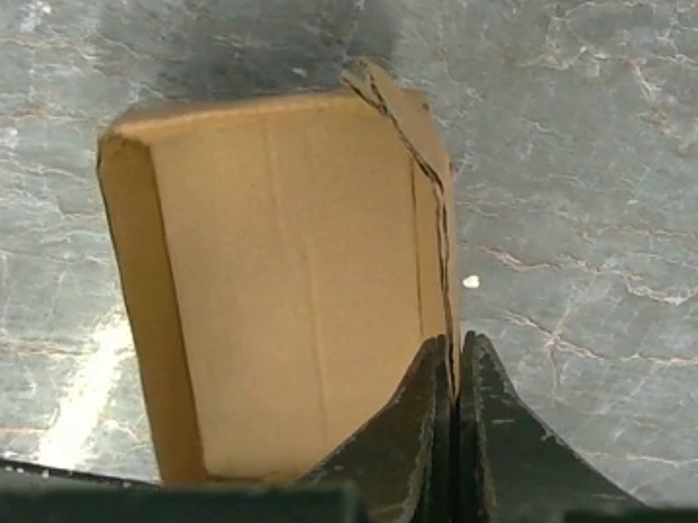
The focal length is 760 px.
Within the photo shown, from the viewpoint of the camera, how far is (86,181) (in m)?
0.254

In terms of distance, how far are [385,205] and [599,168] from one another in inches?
3.92

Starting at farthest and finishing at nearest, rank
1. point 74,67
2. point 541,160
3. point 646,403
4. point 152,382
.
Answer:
point 646,403 > point 541,160 > point 152,382 > point 74,67

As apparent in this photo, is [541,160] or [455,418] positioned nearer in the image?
[455,418]

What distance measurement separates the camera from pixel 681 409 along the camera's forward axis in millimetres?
381

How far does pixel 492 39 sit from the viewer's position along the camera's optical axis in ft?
0.796

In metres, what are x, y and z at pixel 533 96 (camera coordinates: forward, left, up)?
(0.257, -0.064, 0.057)

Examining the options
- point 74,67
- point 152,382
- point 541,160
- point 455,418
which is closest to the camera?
point 455,418

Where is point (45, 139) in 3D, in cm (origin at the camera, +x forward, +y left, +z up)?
(24.3, 8.9, 3.7)

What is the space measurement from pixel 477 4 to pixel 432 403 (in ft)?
0.539

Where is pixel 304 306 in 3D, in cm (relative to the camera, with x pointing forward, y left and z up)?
(24.5, 1.3, -1.4)

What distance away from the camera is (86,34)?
22.6 centimetres

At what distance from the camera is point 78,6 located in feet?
0.726

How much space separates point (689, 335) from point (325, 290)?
20.0 centimetres

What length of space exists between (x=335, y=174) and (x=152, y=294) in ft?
0.227

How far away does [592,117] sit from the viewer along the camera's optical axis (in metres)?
0.265

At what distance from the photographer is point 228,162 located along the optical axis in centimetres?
23.2

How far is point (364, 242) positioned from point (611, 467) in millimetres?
249

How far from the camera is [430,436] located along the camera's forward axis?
0.096 m

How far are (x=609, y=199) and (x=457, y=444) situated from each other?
21.8 cm

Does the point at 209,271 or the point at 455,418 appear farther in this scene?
the point at 209,271

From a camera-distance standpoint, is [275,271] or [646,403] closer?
[275,271]

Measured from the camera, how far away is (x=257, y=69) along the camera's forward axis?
0.239 metres
